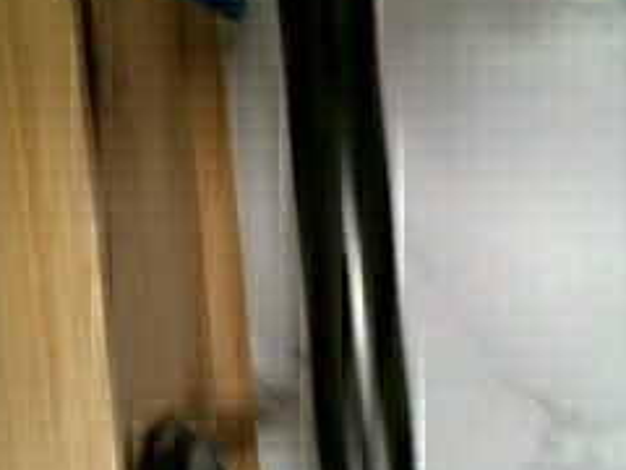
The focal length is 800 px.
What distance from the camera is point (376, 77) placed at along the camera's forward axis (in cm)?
17.3

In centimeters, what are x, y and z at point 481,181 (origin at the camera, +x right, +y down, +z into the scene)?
(5.3, -1.7, 25.4)

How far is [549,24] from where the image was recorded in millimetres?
249

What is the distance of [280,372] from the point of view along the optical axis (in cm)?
26.3

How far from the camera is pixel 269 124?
259 millimetres

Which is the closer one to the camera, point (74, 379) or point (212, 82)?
point (74, 379)

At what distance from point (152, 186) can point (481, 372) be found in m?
0.128

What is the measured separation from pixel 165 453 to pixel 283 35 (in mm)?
93

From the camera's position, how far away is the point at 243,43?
0.847 ft

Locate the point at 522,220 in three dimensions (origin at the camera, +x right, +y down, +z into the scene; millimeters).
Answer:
(65, -5, 253)

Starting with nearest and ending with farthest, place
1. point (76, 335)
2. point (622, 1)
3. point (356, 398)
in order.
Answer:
1. point (76, 335)
2. point (356, 398)
3. point (622, 1)

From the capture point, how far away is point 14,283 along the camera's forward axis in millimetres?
136

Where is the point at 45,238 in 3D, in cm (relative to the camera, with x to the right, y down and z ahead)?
(-4.5, 0.1, 13.5)

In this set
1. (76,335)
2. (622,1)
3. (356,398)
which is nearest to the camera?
(76,335)

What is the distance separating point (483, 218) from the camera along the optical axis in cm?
25.5

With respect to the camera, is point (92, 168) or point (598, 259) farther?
point (598, 259)

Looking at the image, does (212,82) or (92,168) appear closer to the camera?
(92,168)

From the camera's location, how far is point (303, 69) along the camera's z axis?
0.170 m

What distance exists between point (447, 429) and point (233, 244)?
0.297ft

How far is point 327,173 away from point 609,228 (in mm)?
119

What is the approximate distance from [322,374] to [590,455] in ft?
0.406

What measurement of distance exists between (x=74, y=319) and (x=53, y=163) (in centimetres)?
2.7

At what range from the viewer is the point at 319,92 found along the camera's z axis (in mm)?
169
